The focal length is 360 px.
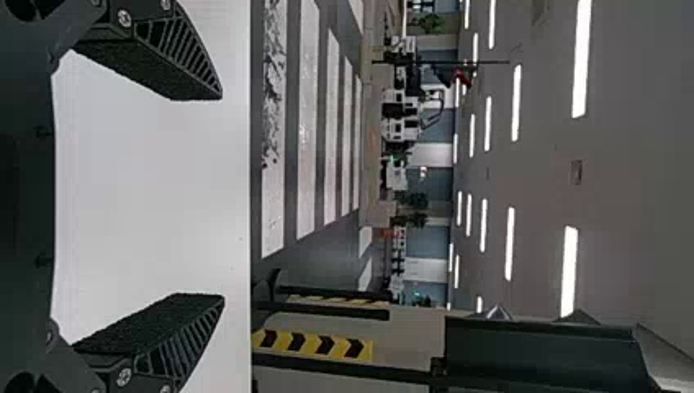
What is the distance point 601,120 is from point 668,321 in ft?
5.90

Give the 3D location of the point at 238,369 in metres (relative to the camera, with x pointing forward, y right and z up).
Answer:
(0.578, -0.187, -0.285)

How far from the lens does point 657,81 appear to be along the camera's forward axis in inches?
99.04

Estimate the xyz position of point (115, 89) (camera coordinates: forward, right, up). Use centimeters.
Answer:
(32.9, -22.1, 9.9)

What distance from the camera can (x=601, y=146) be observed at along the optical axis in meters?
3.24

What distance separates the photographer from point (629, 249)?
2.76 metres

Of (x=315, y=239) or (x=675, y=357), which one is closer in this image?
(x=675, y=357)

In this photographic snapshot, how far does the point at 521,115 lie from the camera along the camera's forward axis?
5.76m

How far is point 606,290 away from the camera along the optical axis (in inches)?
120.64

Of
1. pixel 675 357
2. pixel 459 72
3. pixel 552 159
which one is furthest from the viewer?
pixel 459 72

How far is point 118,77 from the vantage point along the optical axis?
33.2 centimetres

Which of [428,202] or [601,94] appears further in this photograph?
[428,202]

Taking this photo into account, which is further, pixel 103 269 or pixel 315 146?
pixel 315 146

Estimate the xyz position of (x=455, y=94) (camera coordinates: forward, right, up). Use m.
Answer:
(11.360, 3.305, 3.230)

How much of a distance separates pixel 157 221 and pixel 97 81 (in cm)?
15.3

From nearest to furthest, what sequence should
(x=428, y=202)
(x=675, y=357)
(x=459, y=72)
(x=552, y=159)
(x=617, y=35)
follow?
(x=675, y=357), (x=617, y=35), (x=552, y=159), (x=459, y=72), (x=428, y=202)

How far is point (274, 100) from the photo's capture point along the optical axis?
8.393 ft

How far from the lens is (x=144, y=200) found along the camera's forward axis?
1.210 feet

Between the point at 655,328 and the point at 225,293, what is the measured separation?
10.121 feet

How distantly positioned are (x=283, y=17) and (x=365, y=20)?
410.8cm

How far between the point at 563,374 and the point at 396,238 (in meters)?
11.11

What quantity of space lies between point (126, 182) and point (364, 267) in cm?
736.3

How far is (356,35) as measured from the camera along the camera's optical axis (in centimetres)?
562.3
